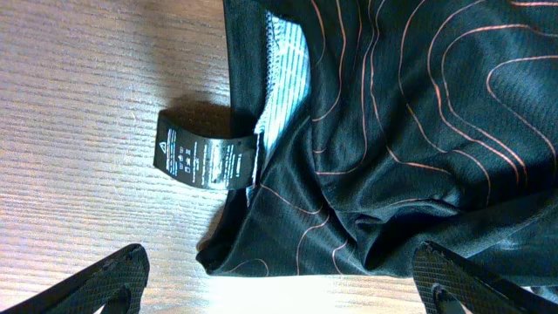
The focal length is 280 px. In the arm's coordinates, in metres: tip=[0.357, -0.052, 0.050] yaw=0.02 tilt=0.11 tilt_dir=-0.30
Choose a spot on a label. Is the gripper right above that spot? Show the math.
Label: pixel (210, 162)
Spot straight below the gripper: (268, 177)
Gap right in the picture ≈ -0.027 m
Gap up in the picture ≈ 0.012 m
Picture right, in the arm's axes = (cos(yaw), sin(yaw)) = (cos(0.02), sin(0.02)) = (1.000, 0.020)
Picture up, in the arm's axes = (-sin(yaw), cos(yaw)) = (-0.020, 1.000)
Move = gap right · picture right + gap up · picture up = -0.027 · (1.000, 0.020) + 0.012 · (-0.020, 1.000) = (-0.027, 0.011) m
Goal = tip + move = (0.357, -0.052) + (-0.027, 0.011) = (0.330, -0.041) m
Distance to move = √((-0.027)² + 0.011²) = 0.029 m
Lined up (within 0.02 m)? 0.029 ≥ 0.02, so no
